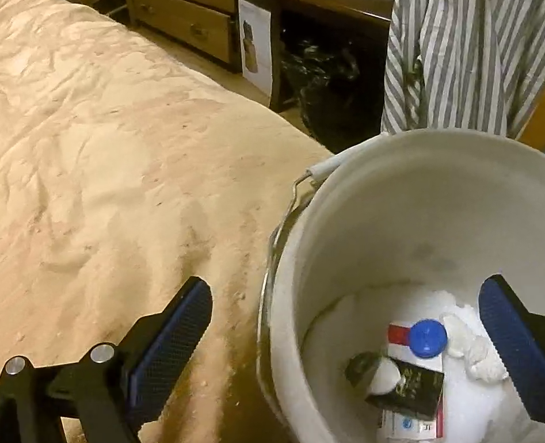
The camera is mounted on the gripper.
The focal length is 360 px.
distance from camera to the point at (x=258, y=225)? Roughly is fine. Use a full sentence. The point at (x=258, y=225) sits 21 centimetres from the camera.
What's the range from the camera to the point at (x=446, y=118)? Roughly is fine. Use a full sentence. From the viewpoint of this photo, the point at (x=446, y=118) is 56 centimetres away.
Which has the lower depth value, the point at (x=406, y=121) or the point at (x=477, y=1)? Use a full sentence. Of the two, the point at (x=406, y=121) and the point at (x=477, y=1), the one nearest the camera is the point at (x=477, y=1).
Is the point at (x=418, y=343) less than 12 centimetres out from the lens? no
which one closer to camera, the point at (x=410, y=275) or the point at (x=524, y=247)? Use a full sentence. Of the point at (x=410, y=275) and the point at (x=524, y=247), nearest the camera position is the point at (x=524, y=247).
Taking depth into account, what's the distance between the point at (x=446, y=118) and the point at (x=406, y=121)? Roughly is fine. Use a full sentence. The real-world distance between the point at (x=446, y=118) and the point at (x=406, y=121) is approximately 9 centimetres.
